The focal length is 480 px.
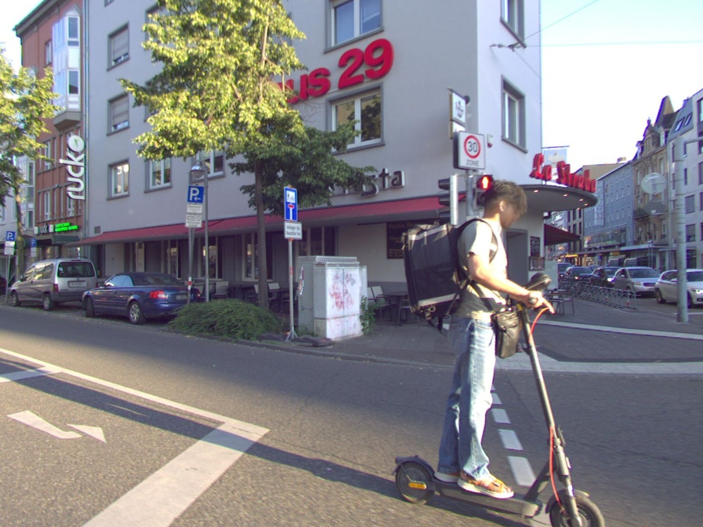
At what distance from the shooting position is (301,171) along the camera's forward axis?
1127 centimetres

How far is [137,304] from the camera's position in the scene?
39.5ft

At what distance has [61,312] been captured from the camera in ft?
54.1

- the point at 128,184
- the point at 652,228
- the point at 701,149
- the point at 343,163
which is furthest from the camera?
the point at 652,228

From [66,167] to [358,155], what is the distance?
55.4ft

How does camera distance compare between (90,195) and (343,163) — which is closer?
(343,163)

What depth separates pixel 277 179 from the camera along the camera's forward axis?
1158 cm

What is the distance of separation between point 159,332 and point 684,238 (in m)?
14.3

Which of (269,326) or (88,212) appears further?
(88,212)

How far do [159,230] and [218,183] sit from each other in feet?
11.7

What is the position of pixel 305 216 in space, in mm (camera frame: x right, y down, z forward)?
(-1397, -1356, 14022)

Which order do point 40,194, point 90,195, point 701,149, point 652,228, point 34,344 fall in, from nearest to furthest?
point 34,344, point 90,195, point 40,194, point 701,149, point 652,228

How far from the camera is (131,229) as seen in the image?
20.8m

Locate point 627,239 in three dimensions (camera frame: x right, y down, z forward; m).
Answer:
(41.26, -3.49, 76.93)

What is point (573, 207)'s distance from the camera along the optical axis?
1484 cm

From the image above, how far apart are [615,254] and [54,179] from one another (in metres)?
78.4

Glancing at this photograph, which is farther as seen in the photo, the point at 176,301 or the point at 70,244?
the point at 70,244

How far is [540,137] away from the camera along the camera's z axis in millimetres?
15857

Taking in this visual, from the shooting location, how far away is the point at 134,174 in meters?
20.7

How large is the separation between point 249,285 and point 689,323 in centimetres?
1282

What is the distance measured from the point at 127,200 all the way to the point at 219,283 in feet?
24.2

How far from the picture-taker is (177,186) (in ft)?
61.4

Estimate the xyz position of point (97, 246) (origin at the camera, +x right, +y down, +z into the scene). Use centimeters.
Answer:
(-1041, -69, 1873)
